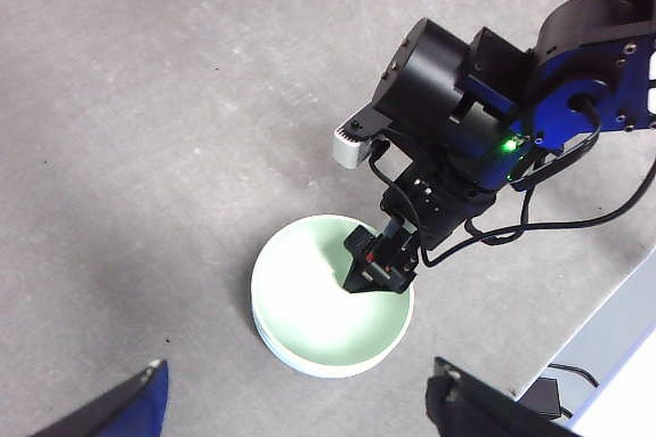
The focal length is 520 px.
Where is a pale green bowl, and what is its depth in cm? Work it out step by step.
Pixel: (330, 333)
Opposite edges: (276, 233), (375, 364)
Size in pixels = √((375 − 276)² + (364 − 233)²) = 164 px
True size ≈ 14.8 cm
Depth = focal length × true size / size in pixels = 520 × 14.8 / 164 = 46.9 cm
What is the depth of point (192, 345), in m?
0.48
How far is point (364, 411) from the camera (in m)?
0.48
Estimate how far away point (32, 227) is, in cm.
51.6
